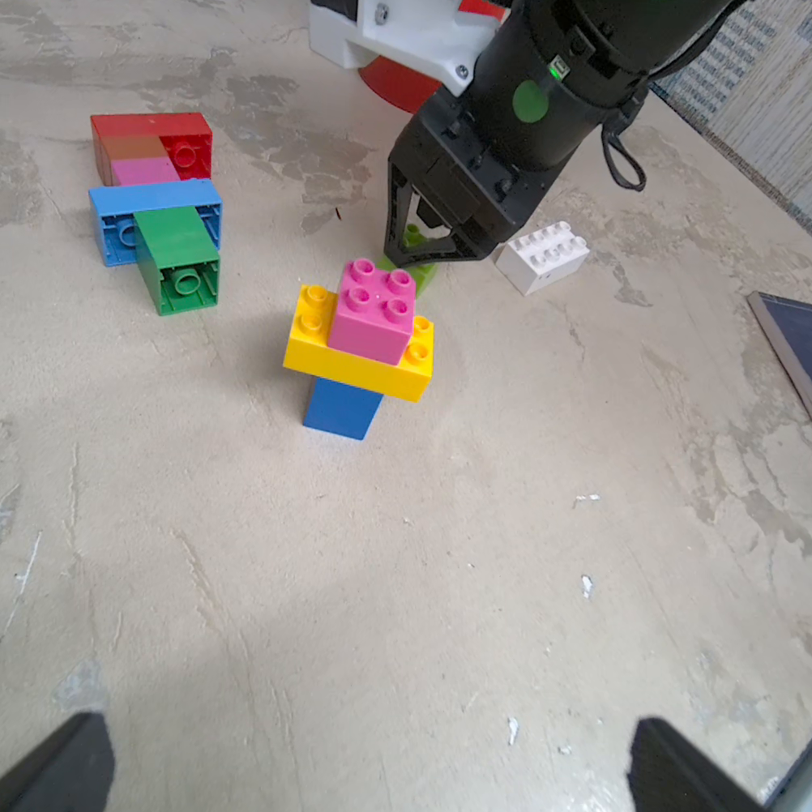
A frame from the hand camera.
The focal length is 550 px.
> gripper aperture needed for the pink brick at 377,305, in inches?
1in
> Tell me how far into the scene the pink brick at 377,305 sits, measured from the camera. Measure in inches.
9in
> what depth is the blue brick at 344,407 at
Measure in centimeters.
25cm
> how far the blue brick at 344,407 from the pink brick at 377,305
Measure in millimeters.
54mm
